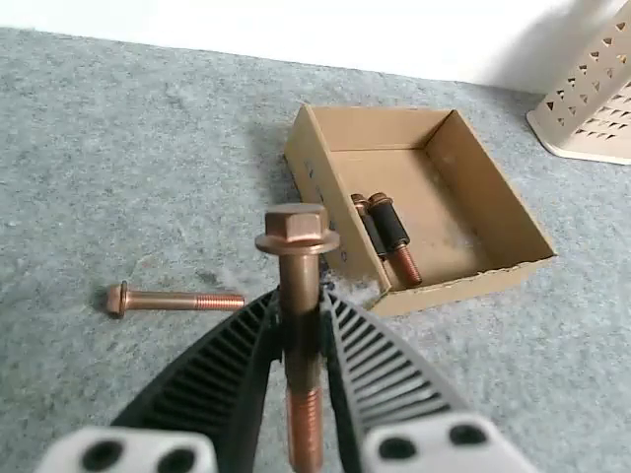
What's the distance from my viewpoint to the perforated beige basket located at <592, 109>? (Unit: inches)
Looks like 17.8 inches.
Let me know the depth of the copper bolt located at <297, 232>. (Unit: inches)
Its depth is about 4.3 inches.
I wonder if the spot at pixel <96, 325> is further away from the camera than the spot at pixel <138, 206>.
No.
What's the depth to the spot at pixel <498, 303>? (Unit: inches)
13.4 inches or so.
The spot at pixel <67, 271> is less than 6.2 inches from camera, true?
No.
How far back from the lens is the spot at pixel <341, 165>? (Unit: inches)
14.6 inches.
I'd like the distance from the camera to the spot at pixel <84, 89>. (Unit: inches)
About 13.0 inches.
